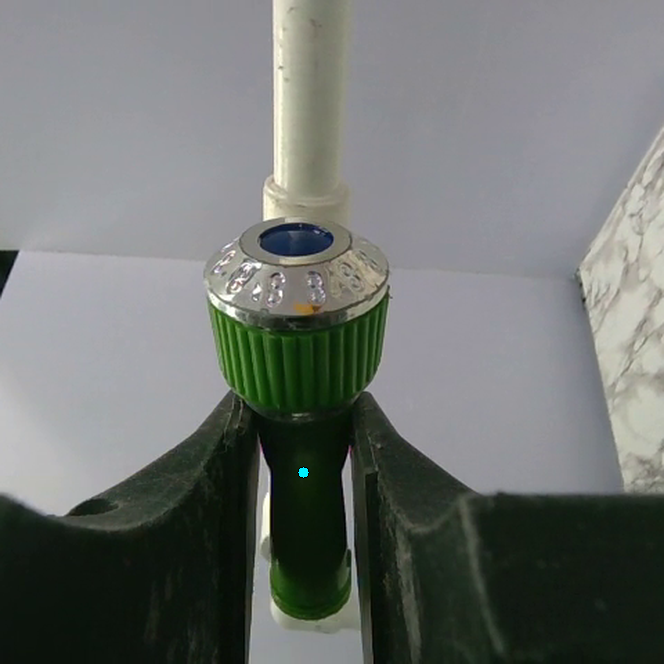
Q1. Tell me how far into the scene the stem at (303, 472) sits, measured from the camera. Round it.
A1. 5 inches

